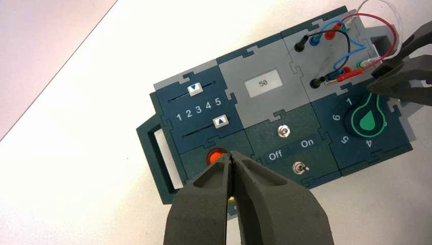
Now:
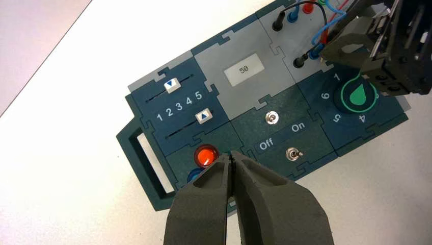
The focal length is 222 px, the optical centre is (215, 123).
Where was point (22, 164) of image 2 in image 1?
[40, 163]
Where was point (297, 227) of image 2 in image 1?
on the gripper
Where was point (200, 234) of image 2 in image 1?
on the gripper
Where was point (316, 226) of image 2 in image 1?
on the gripper
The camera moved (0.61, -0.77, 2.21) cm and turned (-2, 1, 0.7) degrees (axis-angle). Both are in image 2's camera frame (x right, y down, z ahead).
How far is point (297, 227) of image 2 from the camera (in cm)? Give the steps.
Same point in image 1: it moves with the camera, so can't triangulate
Estimated depth ≈ 6.9 cm
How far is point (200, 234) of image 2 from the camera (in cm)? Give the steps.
Same point in image 1: it moves with the camera, so can't triangulate
Estimated depth ≈ 6.8 cm
